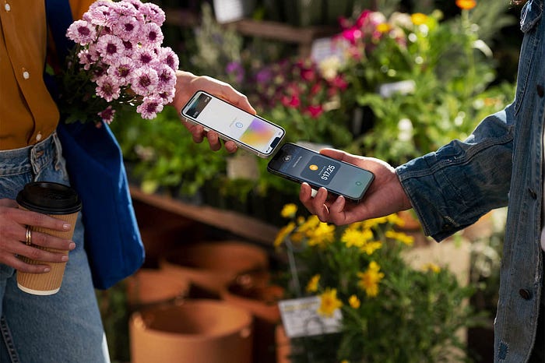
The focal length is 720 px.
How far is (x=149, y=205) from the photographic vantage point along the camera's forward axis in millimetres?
3734

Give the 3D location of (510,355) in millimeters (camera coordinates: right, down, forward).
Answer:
(396, 290, 1204)

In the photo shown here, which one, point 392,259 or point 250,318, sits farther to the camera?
point 250,318

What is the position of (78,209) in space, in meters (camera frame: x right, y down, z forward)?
(-0.34, 0.05, 1.26)

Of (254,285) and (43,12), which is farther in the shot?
(254,285)

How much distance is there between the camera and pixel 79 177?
150cm

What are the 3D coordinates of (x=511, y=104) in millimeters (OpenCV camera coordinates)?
(436, -140, 1316)

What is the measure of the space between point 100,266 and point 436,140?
1.42 meters

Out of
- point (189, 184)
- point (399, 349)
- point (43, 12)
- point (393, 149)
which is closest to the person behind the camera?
point (43, 12)

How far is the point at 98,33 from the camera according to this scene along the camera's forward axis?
129 centimetres

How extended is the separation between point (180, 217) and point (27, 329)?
2296mm

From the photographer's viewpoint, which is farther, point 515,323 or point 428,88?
point 428,88

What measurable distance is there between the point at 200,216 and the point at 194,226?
676 millimetres

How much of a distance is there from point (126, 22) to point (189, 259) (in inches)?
80.6

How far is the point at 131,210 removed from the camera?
5.23 feet

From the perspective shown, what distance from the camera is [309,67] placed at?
292 centimetres

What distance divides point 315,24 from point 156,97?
6.38 ft

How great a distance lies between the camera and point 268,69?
119 inches

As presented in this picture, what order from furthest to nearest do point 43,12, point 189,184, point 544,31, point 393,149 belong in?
point 189,184 → point 393,149 → point 43,12 → point 544,31

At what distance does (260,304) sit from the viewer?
2.74 meters

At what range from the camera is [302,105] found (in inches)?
113

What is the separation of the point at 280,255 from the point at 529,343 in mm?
1640

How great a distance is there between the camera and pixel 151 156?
305 centimetres
